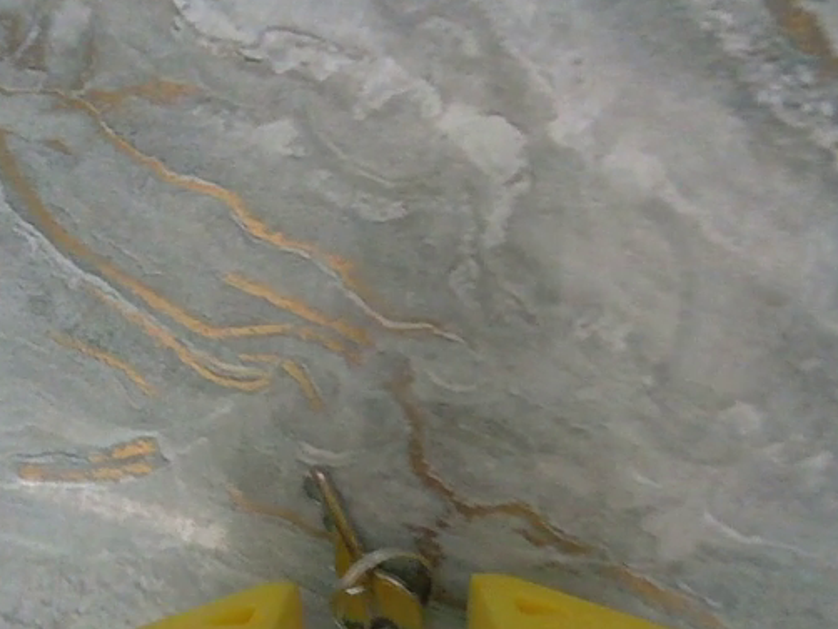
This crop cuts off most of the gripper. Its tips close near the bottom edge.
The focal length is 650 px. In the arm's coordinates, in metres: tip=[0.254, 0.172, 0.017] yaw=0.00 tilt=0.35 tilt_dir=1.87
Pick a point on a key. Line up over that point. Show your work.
Key: pixel (381, 594)
Where the gripper would land: (386, 605)
Error right in the image ~ -0.001 m
Error up in the image ~ 0.002 m
Image right, in the arm's axes = (cos(yaw), sin(yaw)) = (cos(0.00), sin(0.00)) = (1.000, 0.000)
Image up, in the arm's axes = (-sin(yaw), cos(yaw)) = (0.000, 1.000)
Move = error right * image right + error up * image up = -0.001 * (1.000, 0.000) + 0.002 * (0.000, 1.000) = (-0.001, 0.002) m
New position = tip + move = (0.254, 0.172) + (-0.001, 0.002) = (0.253, 0.174) m
Distance to move = sqrt((-0.001)**2 + 0.002**2) = 0.002 m
Already lined up (within 0.02 m)? 0.002 < 0.02, so yes
